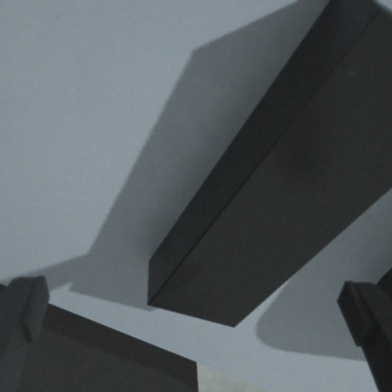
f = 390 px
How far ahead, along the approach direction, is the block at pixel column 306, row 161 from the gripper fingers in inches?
1.0 in.

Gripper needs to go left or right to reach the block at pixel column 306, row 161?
Right.

